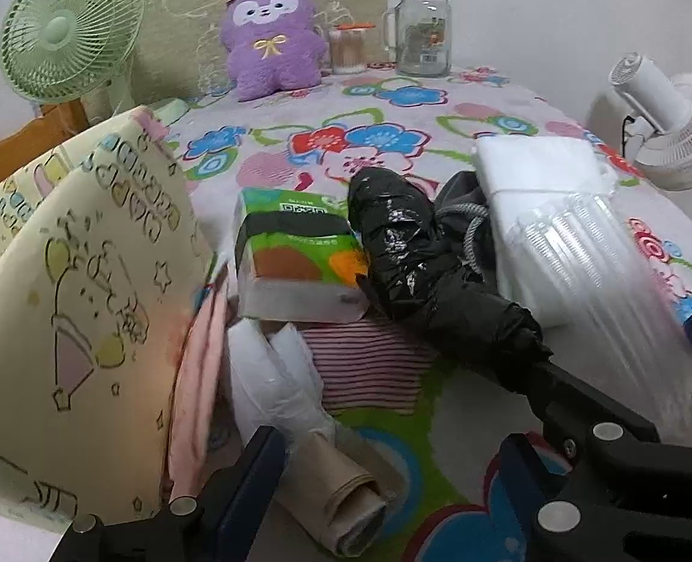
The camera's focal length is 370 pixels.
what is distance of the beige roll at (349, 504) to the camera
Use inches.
3.5
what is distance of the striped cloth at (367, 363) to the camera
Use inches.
5.6
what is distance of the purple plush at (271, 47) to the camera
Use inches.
16.4
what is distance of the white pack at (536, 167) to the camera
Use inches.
5.5
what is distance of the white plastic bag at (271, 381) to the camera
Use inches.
4.8
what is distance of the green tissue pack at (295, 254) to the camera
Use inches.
5.7
